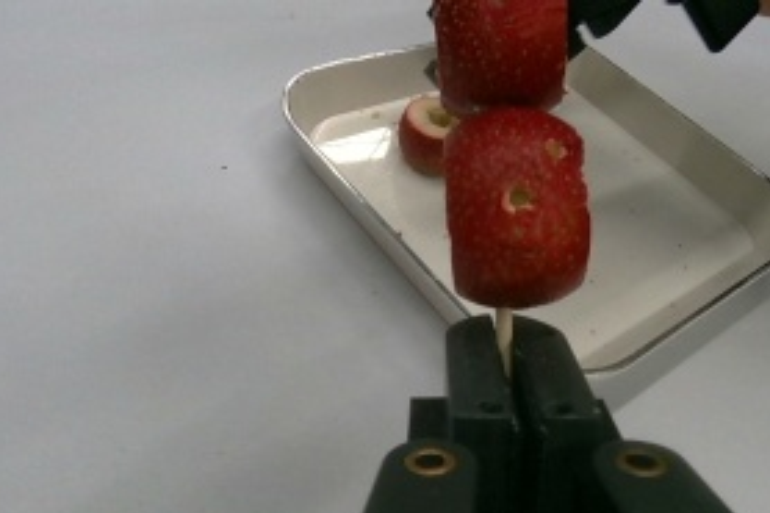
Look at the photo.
[request] In the real world, how wide is the fruit at pixel 516,192 in centimeters? Digits only.
[reply] 2.0
[request] longest dimension the fruit at pixel 516,192
[centimeters] Digits only.
[reply] 2.8
[request] What's the camera depth reading for the tray at pixel 696,223 in centimeters? Digits only.
[reply] 23.0
[request] For this image, determine the depth of the fruit at pixel 516,192. [centimeters] Digits only.
[reply] 8.2
